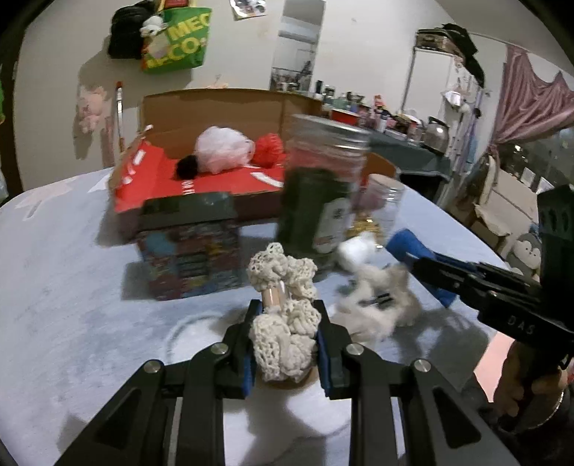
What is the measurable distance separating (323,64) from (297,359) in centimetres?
171.4

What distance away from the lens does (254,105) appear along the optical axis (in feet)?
1.318

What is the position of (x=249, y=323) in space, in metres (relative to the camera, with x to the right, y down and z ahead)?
(-0.017, 0.040, 0.094)

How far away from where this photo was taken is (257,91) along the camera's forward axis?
0.387 meters

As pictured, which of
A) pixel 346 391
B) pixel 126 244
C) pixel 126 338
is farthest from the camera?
pixel 126 244

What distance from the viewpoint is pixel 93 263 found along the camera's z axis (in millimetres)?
156

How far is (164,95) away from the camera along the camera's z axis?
0.314 metres

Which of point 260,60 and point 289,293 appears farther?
point 260,60

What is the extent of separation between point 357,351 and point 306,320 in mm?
28

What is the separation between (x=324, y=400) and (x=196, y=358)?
0.086m

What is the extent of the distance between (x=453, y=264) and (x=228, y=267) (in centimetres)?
17.7

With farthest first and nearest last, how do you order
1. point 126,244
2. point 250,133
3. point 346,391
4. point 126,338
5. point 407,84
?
1. point 407,84
2. point 250,133
3. point 126,244
4. point 126,338
5. point 346,391

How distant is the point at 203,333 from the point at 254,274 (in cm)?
6.3

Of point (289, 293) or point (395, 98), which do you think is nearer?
point (289, 293)

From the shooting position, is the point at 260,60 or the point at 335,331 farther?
the point at 260,60

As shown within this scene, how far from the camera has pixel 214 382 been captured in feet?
0.197

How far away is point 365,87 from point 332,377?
1.967 meters

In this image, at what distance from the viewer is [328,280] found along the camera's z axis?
0.193 metres

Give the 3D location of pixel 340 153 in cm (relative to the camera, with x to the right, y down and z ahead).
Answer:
(3.3, -5.0, 13.2)

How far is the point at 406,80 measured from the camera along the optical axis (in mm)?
1552

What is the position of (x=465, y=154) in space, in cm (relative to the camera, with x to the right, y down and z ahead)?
(181.4, -85.0, 169.3)

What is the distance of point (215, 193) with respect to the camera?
0.518 feet

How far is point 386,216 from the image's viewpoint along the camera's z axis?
8.58 inches
